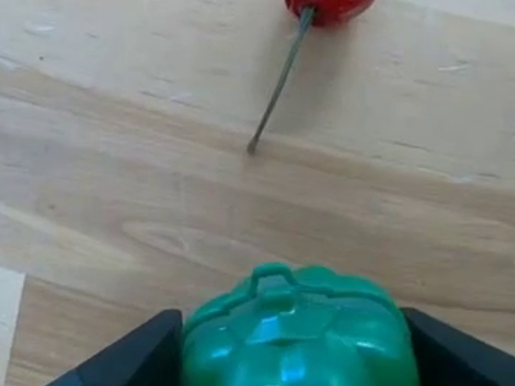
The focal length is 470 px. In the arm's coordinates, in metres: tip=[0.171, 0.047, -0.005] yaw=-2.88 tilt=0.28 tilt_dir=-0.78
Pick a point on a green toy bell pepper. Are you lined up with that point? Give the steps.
Green toy bell pepper: pixel (295, 378)
Spot straight below the gripper: (293, 330)
Offset right in the picture ≈ 0.001 m
Offset up in the picture ≈ 0.002 m
Picture right, in the arm's axes = (cos(yaw), sin(yaw)) = (cos(-2.88), sin(-2.88)) = (-0.966, -0.259)
Picture up, in the arm's axes = (-sin(yaw), cos(yaw)) = (0.259, -0.966)
Move = offset right * picture right + offset up * picture up = 0.001 * (-0.966, -0.259) + 0.002 * (0.259, -0.966) = (0.000, -0.002) m
Target = tip + move = (0.171, 0.047) + (0.000, -0.002) = (0.171, 0.045) m
Distance to move = sqrt(0.000^2 + (-0.002)^2) = 0.002 m
Lined up (within 0.02 m)? 0.002 < 0.02, so yes
